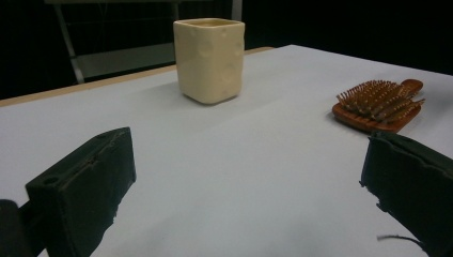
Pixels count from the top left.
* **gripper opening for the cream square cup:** 100 millimeters
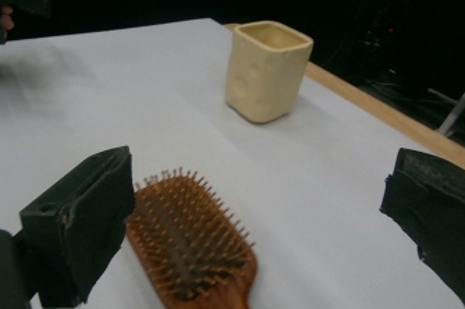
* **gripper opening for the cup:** 99 millimeters
